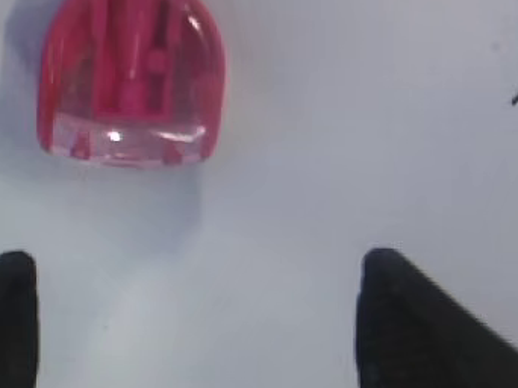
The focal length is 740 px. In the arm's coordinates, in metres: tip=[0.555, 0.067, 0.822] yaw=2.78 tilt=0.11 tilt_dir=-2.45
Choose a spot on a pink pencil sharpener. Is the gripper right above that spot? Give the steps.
Pink pencil sharpener: pixel (132, 67)
Where the gripper would land: (186, 190)
Error right in the image ≈ -0.011 m
Error up in the image ≈ 0.032 m
Image right, in the arm's axes = (cos(yaw), sin(yaw)) = (cos(2.78), sin(2.78)) = (-0.935, 0.354)
Image up, in the arm's axes = (-sin(yaw), cos(yaw)) = (-0.354, -0.935)
Move = error right × image right + error up × image up = -0.011 × (-0.935, 0.354) + 0.032 × (-0.354, -0.935) = (-0.001, -0.034) m
New position = tip + move = (0.555, 0.067) + (-0.001, -0.034) = (0.554, 0.033) m
Length of the move = √((-0.001)² + (-0.034)²) = 0.034 m
Lined up (within 0.02 m)? 0.034 ≥ 0.02, so no
